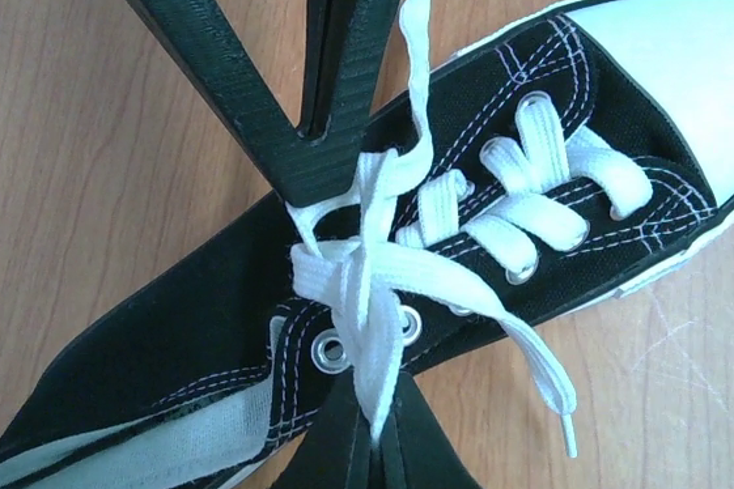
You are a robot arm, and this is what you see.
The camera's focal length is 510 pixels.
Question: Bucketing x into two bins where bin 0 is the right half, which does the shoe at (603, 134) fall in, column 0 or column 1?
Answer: column 0

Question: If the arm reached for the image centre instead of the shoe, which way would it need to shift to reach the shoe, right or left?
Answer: right

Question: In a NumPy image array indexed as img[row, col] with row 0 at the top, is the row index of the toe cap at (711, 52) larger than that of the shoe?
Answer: no

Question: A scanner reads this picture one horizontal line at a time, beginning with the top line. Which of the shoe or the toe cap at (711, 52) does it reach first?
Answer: the toe cap

